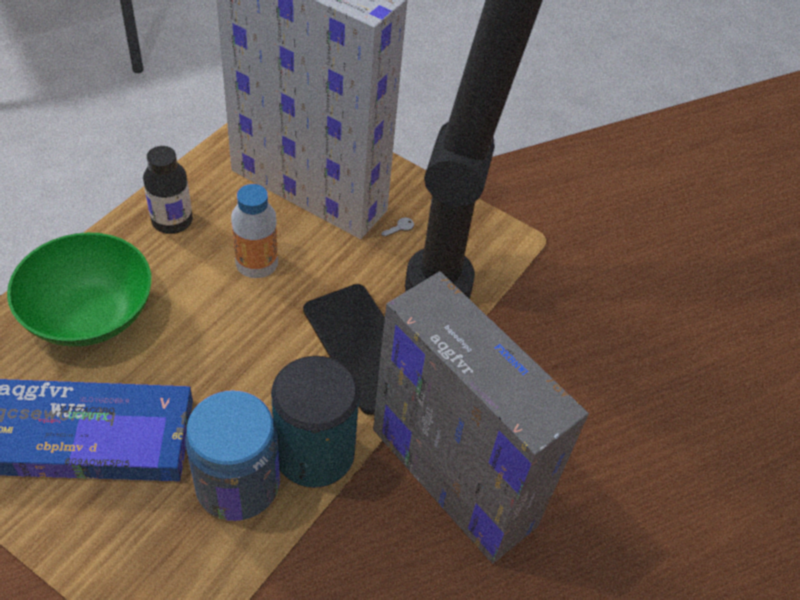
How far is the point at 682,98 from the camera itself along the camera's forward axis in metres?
2.459

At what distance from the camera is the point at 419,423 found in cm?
79.2

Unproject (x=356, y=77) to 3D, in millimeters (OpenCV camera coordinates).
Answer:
(-40, -207, 869)

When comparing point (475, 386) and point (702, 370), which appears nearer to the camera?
point (475, 386)

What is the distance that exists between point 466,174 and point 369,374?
0.224 m

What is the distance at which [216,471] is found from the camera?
75.1 cm

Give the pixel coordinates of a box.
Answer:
[472,415]

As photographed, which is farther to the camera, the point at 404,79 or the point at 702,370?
the point at 404,79

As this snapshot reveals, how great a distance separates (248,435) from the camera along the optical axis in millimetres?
754

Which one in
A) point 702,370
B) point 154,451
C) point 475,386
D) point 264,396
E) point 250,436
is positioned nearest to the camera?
point 475,386

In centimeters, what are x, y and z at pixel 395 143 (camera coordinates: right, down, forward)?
(-1.1, -38.0, 226.7)

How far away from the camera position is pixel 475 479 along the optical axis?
0.757 metres

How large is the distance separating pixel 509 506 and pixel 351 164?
399 mm

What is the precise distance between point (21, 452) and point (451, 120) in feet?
1.550

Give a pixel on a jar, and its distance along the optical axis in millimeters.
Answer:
(233, 455), 742 millimeters

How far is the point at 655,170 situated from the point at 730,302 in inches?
8.18

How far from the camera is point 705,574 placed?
0.825 metres

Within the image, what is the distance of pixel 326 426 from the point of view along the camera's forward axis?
2.500ft

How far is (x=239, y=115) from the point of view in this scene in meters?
1.006
